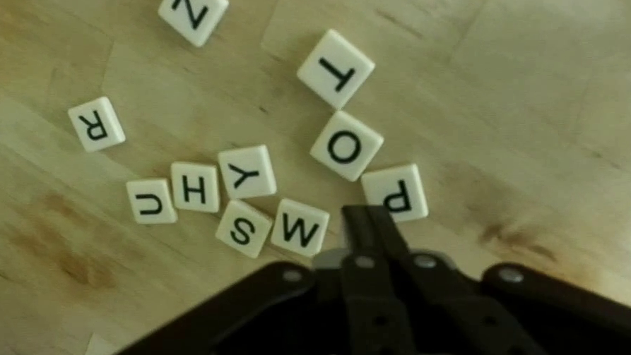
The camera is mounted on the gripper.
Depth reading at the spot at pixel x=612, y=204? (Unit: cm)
16.6

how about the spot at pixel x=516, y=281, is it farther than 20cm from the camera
no

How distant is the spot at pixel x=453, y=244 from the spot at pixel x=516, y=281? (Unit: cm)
6.2

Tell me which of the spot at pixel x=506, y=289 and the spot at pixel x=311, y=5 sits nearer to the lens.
spot at pixel x=506, y=289

